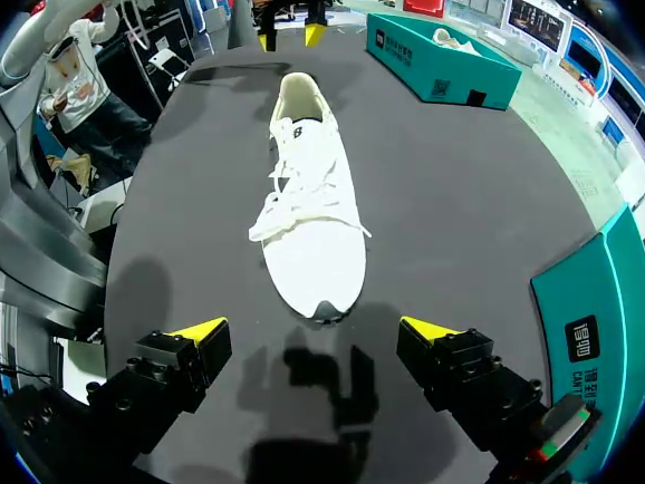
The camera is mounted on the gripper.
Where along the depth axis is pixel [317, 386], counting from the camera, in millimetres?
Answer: 202
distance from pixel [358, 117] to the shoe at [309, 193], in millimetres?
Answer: 258
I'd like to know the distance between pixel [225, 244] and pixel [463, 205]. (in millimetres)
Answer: 323
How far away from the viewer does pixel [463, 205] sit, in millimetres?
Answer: 289
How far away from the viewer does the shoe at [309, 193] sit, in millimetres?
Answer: 208
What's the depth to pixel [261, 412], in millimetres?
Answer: 189
